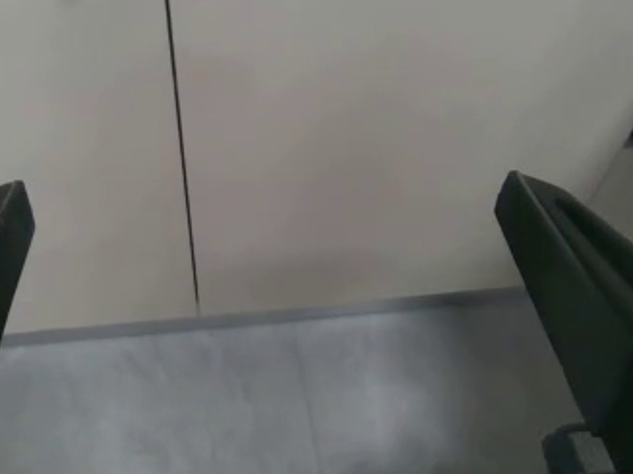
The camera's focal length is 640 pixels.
Q1. closer to camera: the spot at (395, 391) or the spot at (337, 95)?
A1. the spot at (337, 95)

Q2. Which is closer to where the photo was taken from, the cabinet doors at pixel (380, 64) or the spot at (482, 302)?
A2. the cabinet doors at pixel (380, 64)

Q3. Report the depth value at the spot at (262, 391). (in centimeters) No need to be exact.
A3. about 76cm

Q4. How far apart are the spot at (482, 302) and the cabinet doors at pixel (380, 64) in real space, point to point, in centimeters? No need to be exact.
A4. about 50cm

